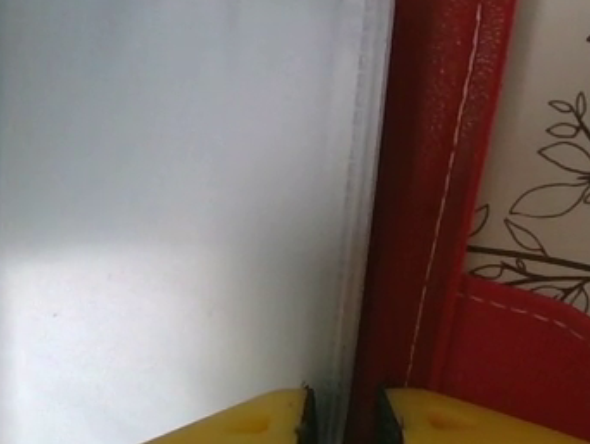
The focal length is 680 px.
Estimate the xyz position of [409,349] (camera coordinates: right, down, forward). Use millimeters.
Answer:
(15, 17, 89)

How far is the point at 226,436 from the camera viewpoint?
0.079 metres

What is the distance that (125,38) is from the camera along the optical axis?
8.4 centimetres

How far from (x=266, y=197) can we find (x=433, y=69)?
2.6cm

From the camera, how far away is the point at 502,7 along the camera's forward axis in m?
0.076

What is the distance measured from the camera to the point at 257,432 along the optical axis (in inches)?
3.14

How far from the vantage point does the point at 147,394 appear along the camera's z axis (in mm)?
102

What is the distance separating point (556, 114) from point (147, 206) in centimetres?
5.3

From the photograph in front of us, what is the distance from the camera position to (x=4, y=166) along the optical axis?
0.318 feet

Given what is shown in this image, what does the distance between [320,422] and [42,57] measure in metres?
0.061

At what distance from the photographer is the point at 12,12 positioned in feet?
0.293

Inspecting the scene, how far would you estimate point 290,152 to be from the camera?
3.21 inches

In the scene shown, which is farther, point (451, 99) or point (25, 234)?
point (25, 234)

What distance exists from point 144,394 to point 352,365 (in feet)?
0.105

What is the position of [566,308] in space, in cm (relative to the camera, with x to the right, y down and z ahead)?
(3.4, 1.1, 8.4)

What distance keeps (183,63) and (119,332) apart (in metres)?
0.040

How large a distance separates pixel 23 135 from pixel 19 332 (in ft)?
0.101

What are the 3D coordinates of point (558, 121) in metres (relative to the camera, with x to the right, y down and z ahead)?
(0.032, -0.012, 0.078)

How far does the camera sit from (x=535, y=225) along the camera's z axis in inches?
3.26
